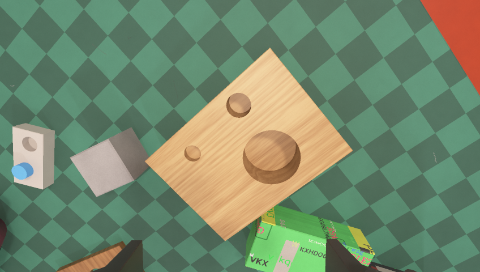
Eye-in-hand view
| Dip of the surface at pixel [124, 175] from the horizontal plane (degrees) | 1 |
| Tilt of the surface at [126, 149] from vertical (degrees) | 0 |
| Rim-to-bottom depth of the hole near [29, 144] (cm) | 0.7 |
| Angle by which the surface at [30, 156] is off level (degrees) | 0 |
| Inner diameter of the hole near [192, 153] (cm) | 1.5 |
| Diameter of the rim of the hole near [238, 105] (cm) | 2.0 |
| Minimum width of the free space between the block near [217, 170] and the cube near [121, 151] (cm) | 1.8 |
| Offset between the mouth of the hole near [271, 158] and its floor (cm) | 2.8 |
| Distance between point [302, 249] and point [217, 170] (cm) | 11.3 |
